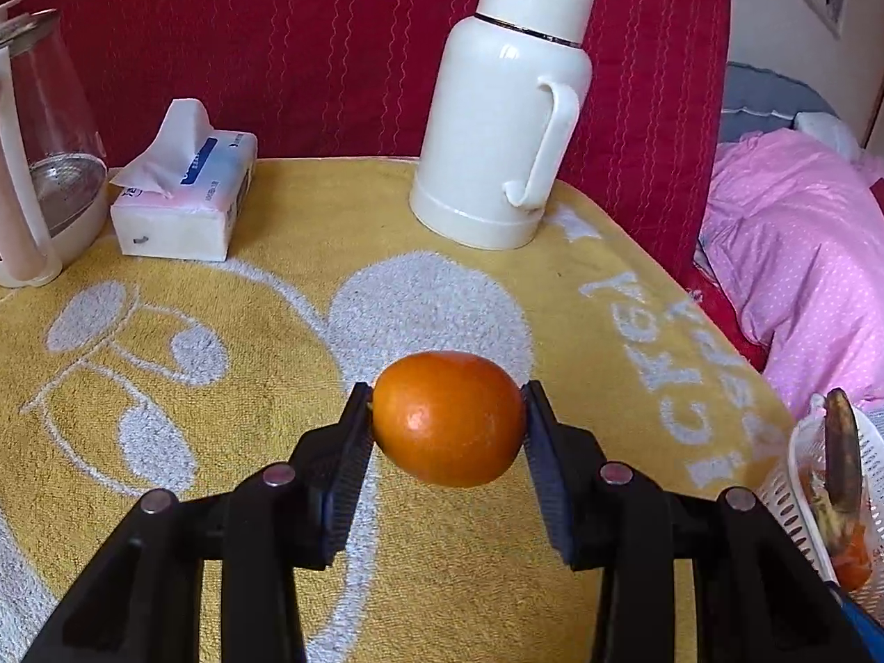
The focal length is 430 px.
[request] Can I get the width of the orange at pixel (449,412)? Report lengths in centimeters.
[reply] Maybe 3.8 centimeters.
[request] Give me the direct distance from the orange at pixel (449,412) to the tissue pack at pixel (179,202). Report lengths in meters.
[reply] I get 0.250 meters.
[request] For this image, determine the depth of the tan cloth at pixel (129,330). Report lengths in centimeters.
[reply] 21.0 centimeters.
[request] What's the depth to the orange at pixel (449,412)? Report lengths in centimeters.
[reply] Close to 9.6 centimeters.
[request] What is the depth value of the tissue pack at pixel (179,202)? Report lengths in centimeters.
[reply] It's about 24.5 centimeters away.
